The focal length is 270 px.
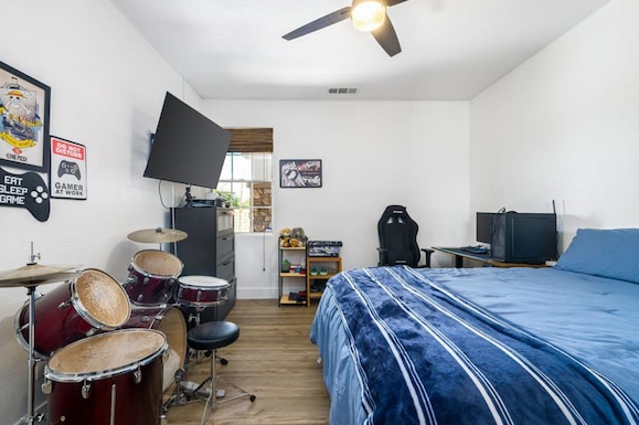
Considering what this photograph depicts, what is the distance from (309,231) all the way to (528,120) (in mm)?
2853

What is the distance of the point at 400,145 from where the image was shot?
158 inches

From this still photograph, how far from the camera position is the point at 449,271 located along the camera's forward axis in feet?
6.94

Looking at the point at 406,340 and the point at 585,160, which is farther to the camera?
the point at 585,160

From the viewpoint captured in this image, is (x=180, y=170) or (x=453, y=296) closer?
(x=453, y=296)

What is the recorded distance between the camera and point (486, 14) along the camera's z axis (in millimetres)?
2280

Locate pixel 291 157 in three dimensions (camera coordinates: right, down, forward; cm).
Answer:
(-40, -79, 392)

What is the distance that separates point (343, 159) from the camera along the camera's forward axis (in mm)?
3965

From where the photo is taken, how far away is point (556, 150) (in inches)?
105

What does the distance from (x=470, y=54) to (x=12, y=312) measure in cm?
407

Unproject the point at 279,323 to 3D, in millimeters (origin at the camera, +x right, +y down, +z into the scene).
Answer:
(-444, 1227, 2997)

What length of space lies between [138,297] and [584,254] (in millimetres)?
3059

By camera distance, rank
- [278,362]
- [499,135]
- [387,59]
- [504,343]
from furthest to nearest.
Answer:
[499,135] > [387,59] > [278,362] > [504,343]

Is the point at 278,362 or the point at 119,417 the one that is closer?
the point at 119,417

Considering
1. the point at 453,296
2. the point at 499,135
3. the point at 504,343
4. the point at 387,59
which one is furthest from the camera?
the point at 499,135

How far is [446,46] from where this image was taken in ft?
8.91

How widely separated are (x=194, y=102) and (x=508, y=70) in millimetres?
3856

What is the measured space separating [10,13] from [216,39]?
146 centimetres

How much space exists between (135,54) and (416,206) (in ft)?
12.2

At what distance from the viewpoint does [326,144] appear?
13.0 ft

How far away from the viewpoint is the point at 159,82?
277cm

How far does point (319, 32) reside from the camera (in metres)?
2.45

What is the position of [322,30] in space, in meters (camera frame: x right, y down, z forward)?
(0.02, -1.61, 2.43)
